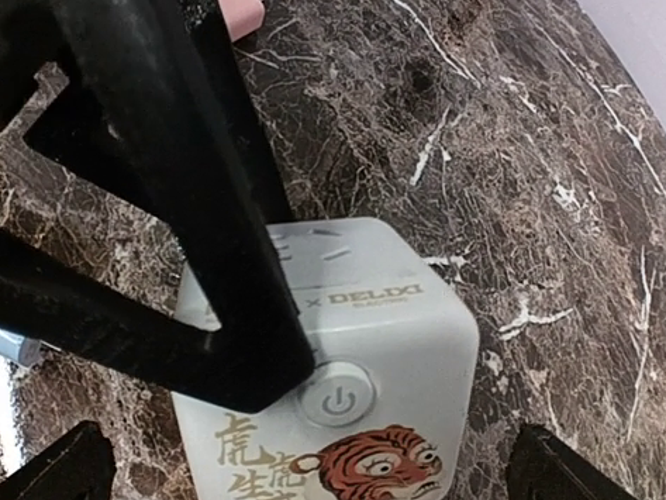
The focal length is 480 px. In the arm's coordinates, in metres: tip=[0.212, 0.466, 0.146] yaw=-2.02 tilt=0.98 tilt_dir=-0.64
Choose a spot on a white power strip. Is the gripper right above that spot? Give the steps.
White power strip: at (356, 447)
Spot straight below the gripper: (312, 457)
Offset right in the image ≈ 0.004 m
Offset up in the image ≈ 0.002 m
Image right, in the arm's axes = (cos(yaw), sin(yaw)) = (cos(-2.02), sin(-2.02)) = (-0.434, -0.901)
Image up, in the arm's axes = (-sin(yaw), cos(yaw)) = (0.901, -0.434)
Move = offset right · image right + offset up · image up = 0.004 · (-0.434, -0.901) + 0.002 · (0.901, -0.434) = (0.000, -0.004) m
New position = tip + move = (0.212, 0.466) + (0.000, -0.004) = (0.212, 0.462) m
Distance to move = √(0.000² + (-0.004)²) = 0.004 m
Lined up (within 0.02 m)? 0.004 < 0.02, so yes
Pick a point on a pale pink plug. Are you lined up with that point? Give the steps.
Pale pink plug: at (244, 10)
Spot straight below the gripper: (312, 457)
Offset right in the image ≈ -0.019 m
Offset up in the image ≈ 0.270 m
Image right, in the arm's axes = (cos(yaw), sin(yaw)) = (cos(-2.02), sin(-2.02)) = (-0.434, -0.901)
Image up, in the arm's axes = (-sin(yaw), cos(yaw)) = (0.901, -0.434)
Move = offset right · image right + offset up · image up = -0.019 · (-0.434, -0.901) + 0.270 · (0.901, -0.434) = (0.252, -0.100) m
New position = tip + move = (0.212, 0.466) + (0.252, -0.100) = (0.464, 0.366) m
Distance to move = √(0.252² + (-0.100)²) = 0.271 m
Lined up (within 0.02 m)? 0.271 ≥ 0.02, so no
